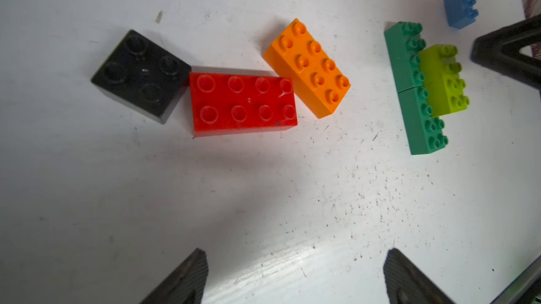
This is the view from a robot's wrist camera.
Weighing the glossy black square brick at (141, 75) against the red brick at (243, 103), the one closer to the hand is the red brick.
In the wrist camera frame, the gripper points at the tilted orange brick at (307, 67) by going up.
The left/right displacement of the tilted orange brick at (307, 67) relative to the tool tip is 0.01 m to the right.
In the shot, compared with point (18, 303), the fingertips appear higher.
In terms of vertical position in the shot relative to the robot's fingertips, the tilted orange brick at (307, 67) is further up.
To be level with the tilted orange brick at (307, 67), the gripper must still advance 0.09 m.
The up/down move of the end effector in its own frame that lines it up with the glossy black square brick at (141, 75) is 0.07 m up.
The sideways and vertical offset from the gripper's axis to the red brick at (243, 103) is 0.03 m to the left and 0.05 m up.
